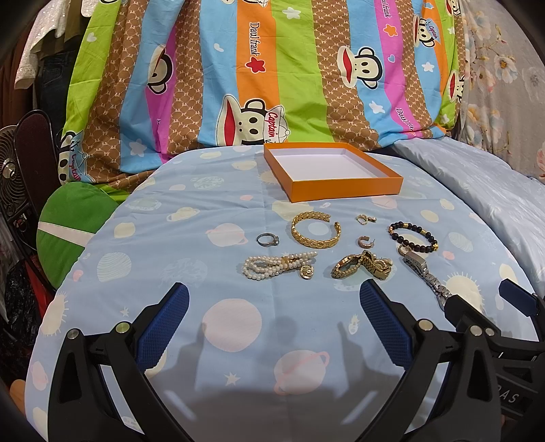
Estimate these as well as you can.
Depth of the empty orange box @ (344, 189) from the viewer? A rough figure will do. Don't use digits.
twenty-nine centimetres
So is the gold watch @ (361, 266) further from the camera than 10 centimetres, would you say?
yes
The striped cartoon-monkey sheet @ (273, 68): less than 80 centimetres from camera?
yes
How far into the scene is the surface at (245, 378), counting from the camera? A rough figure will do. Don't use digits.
eleven centimetres
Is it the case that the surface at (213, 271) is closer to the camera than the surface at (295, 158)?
yes
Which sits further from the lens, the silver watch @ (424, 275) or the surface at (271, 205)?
the surface at (271, 205)
